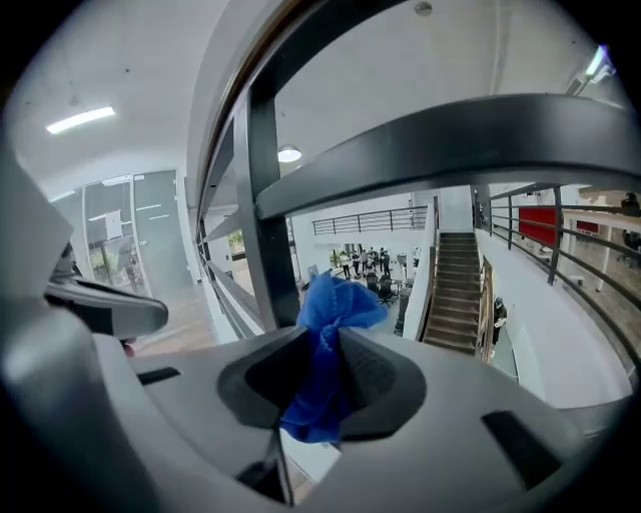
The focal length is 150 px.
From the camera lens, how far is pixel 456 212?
5.087 metres

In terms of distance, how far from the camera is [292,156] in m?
2.672

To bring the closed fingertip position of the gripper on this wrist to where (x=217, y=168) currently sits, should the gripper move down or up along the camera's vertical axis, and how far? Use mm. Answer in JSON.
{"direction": "up", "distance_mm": 282}

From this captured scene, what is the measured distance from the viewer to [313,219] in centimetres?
896.3

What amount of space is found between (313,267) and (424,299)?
6830 mm

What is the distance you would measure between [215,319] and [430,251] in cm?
425.6

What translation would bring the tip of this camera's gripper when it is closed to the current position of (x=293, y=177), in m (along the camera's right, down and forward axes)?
(-0.024, -0.131, 0.043)

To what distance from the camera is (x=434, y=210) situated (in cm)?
437.9

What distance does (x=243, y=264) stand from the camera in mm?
6579

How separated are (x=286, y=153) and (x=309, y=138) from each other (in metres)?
2.371

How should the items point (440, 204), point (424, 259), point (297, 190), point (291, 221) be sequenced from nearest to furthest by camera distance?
point (297, 190)
point (424, 259)
point (440, 204)
point (291, 221)

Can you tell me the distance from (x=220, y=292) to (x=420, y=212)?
20.475 feet

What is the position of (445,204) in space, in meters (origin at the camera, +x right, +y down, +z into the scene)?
(5.355, -2.035, 5.376)

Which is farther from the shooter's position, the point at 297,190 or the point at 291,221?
the point at 291,221

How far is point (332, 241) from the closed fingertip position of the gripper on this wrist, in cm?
807.7

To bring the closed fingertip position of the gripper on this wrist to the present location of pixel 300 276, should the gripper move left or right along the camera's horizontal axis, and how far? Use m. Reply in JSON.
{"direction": "left", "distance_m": 1.239}

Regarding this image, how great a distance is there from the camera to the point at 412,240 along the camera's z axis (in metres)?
5.274

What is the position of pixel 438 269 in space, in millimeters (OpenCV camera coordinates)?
(3351, 512, 3738)

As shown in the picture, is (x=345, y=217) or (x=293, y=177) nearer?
(x=293, y=177)

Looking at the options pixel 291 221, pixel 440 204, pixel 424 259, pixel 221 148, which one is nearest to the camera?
pixel 221 148

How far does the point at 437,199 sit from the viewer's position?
433.4cm

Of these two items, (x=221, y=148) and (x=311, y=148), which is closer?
(x=221, y=148)

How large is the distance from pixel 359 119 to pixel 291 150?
2.601 meters

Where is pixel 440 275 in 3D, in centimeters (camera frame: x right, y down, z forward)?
(330.8, 66.6, 359.4)

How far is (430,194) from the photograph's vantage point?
576.4cm

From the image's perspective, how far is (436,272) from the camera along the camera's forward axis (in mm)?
3717

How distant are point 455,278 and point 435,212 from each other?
2.363m
